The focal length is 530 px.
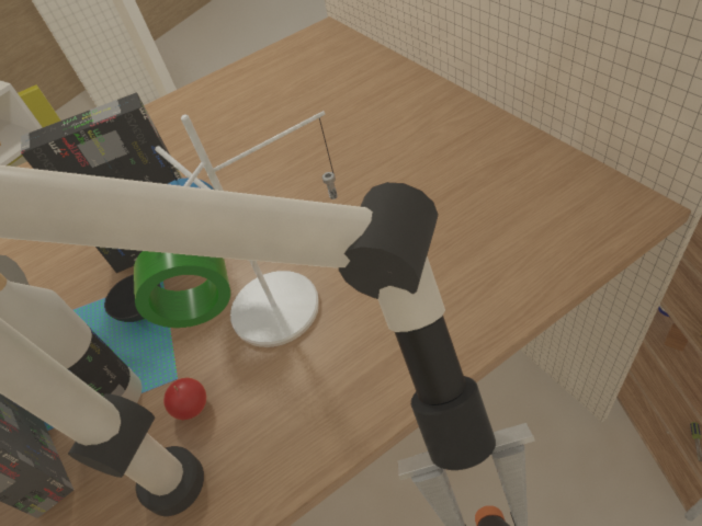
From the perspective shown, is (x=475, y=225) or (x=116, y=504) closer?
(x=116, y=504)

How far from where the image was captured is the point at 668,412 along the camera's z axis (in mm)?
1372

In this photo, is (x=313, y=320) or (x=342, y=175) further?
(x=342, y=175)

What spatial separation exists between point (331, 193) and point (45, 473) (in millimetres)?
550

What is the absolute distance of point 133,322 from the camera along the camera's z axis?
3.155 feet

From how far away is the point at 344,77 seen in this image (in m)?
1.385

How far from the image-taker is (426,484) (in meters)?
0.470

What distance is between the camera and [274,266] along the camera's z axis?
39.10 inches

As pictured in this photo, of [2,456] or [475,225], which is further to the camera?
[475,225]

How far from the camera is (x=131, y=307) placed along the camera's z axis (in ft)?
3.219

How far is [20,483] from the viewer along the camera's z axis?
70.1 centimetres

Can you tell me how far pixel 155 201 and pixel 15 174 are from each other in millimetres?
92

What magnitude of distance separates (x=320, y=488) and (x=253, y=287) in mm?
374

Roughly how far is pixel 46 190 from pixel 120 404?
33.4 cm

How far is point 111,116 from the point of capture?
85.3 centimetres

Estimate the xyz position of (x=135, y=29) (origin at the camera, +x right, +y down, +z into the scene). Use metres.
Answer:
(-0.885, -0.962, 2.180)

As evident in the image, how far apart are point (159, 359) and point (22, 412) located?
20.7cm

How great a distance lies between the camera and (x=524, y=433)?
1.544ft

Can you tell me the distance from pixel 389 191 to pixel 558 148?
77.3 cm

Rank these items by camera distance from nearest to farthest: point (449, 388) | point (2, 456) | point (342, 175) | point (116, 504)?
point (449, 388)
point (2, 456)
point (116, 504)
point (342, 175)

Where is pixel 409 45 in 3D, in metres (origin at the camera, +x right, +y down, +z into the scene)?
(0.150, -0.556, 1.355)

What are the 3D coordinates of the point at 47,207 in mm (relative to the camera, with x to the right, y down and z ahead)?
(-205, -37, 358)

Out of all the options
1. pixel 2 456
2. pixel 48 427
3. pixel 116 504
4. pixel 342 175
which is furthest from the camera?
pixel 342 175
